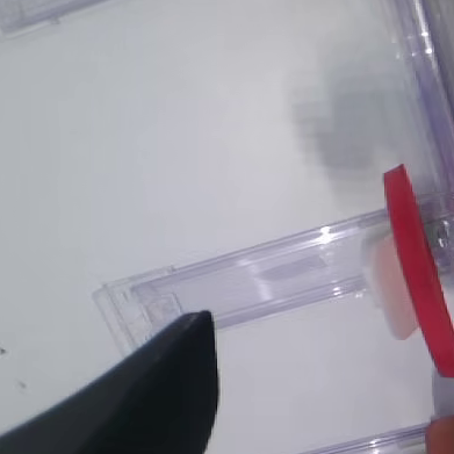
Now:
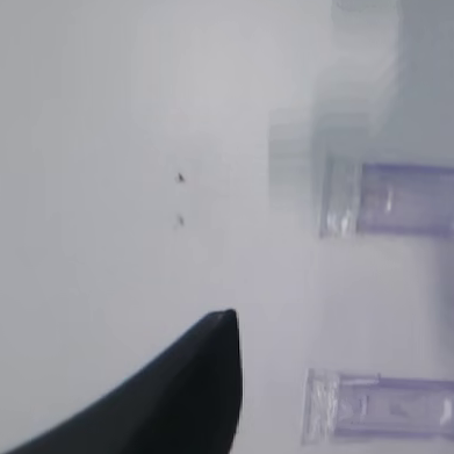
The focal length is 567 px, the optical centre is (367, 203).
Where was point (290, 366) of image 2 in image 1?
out of view
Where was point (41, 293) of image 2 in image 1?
out of view
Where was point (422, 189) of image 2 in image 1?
[206, 290]
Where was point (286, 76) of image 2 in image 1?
[40, 241]
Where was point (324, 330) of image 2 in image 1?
hidden
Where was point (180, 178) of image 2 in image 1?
[6, 354]
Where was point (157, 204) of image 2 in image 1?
[1, 381]
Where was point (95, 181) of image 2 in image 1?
out of view
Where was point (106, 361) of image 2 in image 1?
out of view
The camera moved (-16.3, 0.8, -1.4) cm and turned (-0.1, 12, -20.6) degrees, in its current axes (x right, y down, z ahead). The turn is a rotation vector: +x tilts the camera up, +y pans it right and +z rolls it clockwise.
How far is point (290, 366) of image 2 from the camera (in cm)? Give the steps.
Match in image 1: out of view, so can't triangulate
Depth by eye ≈ 28.1 cm
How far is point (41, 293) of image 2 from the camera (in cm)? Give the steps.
Match in image 1: out of view, so can't triangulate
Depth by eye ≈ 26.2 cm
